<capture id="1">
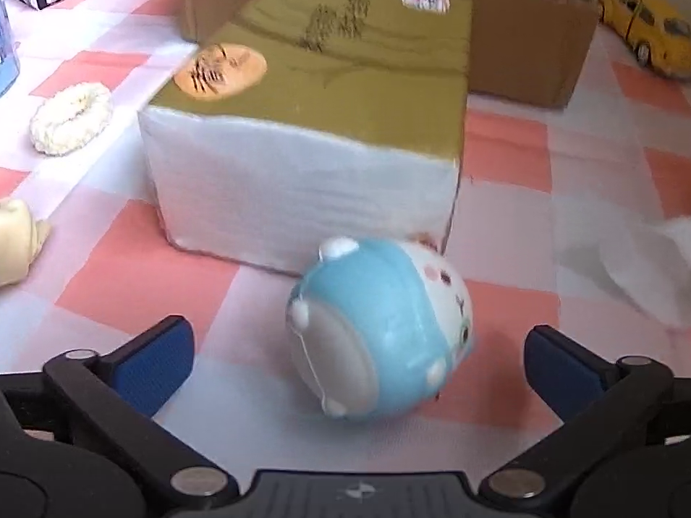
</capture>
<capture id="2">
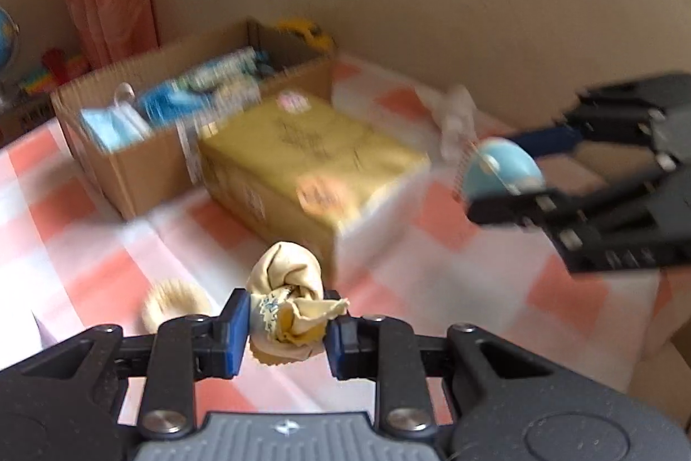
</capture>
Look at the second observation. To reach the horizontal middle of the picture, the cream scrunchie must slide right.
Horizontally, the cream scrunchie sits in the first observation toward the left.
